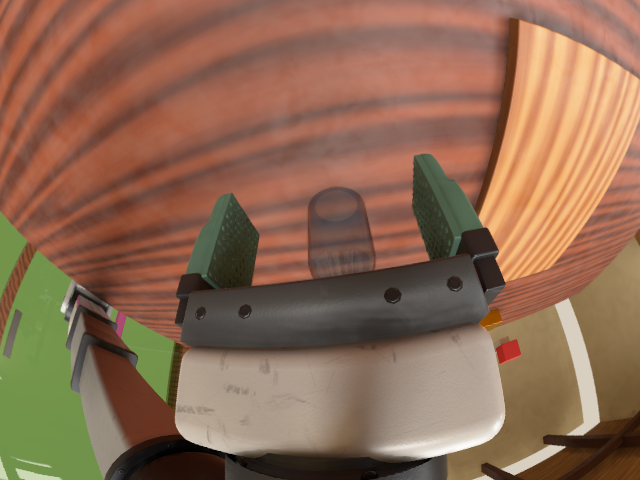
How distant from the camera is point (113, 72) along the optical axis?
0.414 ft

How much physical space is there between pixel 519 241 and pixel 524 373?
5.56 m

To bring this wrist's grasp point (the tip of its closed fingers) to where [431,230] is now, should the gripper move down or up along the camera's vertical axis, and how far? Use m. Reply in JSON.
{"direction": "down", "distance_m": 0.018}

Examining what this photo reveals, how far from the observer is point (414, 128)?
20.1 cm

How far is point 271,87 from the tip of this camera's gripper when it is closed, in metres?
0.12

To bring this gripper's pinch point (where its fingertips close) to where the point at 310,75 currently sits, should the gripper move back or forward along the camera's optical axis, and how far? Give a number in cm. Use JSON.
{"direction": "forward", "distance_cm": 3.4}

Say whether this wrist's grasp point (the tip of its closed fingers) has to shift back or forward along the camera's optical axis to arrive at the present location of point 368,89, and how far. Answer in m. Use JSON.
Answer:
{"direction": "forward", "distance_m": 0.044}

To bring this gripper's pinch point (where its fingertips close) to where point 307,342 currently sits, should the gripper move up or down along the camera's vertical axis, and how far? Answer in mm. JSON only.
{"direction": "down", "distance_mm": 49}

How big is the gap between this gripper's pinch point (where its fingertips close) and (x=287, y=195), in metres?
0.14

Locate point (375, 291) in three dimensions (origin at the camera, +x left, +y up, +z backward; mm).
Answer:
(-15, -14, -63)

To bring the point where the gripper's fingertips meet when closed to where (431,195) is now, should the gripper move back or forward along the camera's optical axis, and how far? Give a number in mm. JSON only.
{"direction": "back", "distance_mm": 38}

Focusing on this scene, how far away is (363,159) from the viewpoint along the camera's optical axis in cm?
23.0

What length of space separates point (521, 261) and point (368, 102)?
17.76 inches

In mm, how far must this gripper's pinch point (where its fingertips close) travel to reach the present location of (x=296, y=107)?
109

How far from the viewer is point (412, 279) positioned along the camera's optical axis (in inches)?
2.46

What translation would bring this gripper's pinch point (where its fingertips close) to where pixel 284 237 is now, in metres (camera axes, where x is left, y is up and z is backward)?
(0.051, -0.019, -0.191)

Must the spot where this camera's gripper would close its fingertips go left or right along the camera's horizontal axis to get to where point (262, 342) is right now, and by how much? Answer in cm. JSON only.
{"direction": "left", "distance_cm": 1.9}

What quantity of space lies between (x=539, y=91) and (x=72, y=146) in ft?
1.70

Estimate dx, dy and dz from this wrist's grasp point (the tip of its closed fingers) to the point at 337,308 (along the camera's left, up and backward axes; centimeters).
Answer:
(-0.1, -4.1, 6.6)

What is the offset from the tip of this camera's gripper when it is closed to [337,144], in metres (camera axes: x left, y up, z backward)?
(-0.013, 0.068, -0.087)
